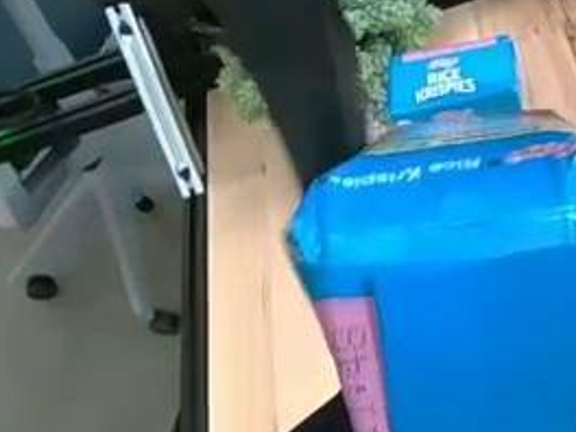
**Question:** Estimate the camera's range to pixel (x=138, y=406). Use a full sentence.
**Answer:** The distance between the lens and pixel (x=138, y=406) is 1665mm.

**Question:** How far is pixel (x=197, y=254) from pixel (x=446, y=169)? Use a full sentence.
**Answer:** The actual distance between pixel (x=197, y=254) and pixel (x=446, y=169) is close to 513mm.

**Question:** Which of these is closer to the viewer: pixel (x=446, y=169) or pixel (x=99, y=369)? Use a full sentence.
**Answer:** Weighing pixel (x=446, y=169) against pixel (x=99, y=369) for camera distance, the nearer is pixel (x=446, y=169).

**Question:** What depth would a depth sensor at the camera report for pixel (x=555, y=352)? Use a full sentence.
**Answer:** The distance between the lens and pixel (x=555, y=352) is 71mm.

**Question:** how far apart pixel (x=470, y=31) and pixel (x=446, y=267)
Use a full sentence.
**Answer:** Pixel (x=470, y=31) and pixel (x=446, y=267) are 543mm apart.

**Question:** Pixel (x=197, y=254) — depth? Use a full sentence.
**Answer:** The camera is separated from pixel (x=197, y=254) by 582mm.

